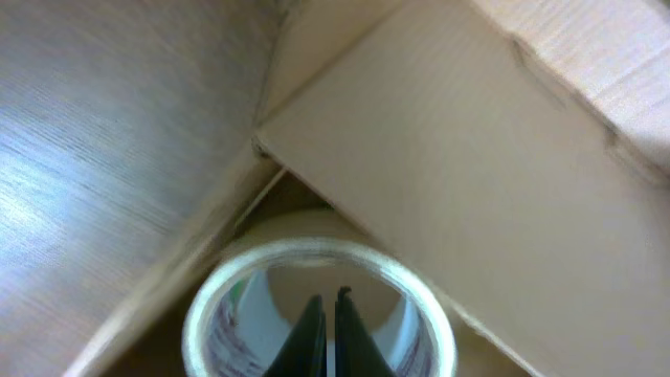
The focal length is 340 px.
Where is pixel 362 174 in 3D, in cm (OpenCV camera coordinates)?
(0.8, -0.3, 9.3)

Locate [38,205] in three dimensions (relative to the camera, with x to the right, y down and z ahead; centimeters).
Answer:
(-17.2, 1.1, 19.7)

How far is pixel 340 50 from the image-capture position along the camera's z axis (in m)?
0.108

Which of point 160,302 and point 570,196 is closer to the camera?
point 570,196

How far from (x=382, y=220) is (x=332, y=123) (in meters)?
0.031

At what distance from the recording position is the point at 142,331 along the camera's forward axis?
205 mm

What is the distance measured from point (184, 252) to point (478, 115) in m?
0.169

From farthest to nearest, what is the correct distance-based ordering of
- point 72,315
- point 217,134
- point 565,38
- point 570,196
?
point 72,315 > point 217,134 > point 565,38 > point 570,196

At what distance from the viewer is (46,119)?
189 mm

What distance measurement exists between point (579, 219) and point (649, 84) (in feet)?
0.231

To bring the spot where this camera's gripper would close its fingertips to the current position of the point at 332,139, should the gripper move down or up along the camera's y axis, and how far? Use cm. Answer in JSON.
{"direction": "up", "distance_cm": 4.8}

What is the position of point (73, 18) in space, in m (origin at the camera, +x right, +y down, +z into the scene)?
(-0.137, -0.090, 0.179)

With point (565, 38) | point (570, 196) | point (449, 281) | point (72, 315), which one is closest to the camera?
point (449, 281)

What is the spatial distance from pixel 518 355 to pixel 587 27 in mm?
130

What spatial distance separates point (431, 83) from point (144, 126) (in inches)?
6.03

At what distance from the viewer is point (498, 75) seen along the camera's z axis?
0.458 feet

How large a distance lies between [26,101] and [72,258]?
0.305ft

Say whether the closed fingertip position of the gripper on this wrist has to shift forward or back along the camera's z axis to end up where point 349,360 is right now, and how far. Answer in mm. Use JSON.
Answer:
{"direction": "back", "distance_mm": 34}

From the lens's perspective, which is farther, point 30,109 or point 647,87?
point 30,109

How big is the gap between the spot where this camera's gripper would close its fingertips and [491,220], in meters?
0.054

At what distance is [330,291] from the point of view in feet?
0.620

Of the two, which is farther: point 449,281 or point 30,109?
point 30,109

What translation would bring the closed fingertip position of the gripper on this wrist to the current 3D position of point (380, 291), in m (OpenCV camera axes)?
(0.026, 0.022, 0.088)

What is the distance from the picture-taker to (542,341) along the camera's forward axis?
90mm

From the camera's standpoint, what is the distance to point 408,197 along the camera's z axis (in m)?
0.094

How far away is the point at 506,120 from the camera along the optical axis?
0.126 metres

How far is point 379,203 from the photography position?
3.55 inches
